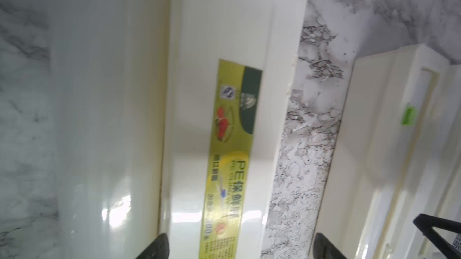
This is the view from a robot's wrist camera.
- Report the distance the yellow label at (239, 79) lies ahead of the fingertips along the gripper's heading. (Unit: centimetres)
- 5.0 cm
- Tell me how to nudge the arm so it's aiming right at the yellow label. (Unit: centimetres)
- right: 0.2 cm / up: 7.3 cm
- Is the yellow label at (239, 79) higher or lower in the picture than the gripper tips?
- higher
